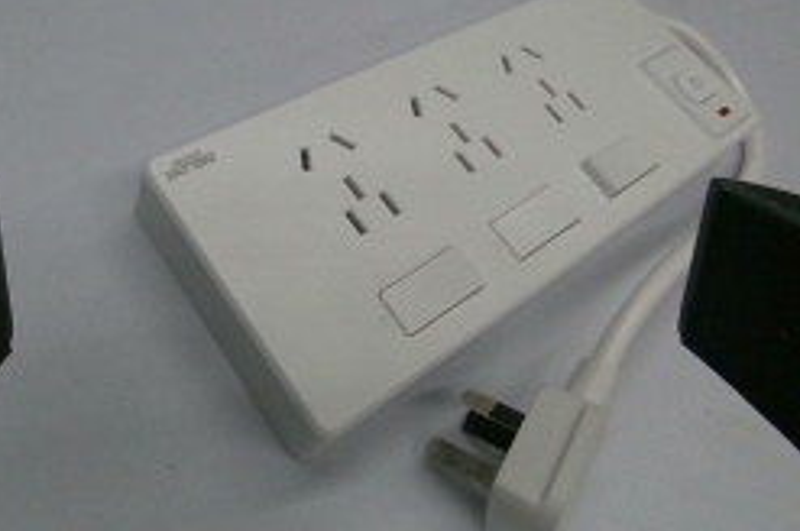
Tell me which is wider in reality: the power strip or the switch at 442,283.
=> power strip
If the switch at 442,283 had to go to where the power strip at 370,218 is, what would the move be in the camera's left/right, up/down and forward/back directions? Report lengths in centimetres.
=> left: 1.9, up: 1.7, forward: 0.6
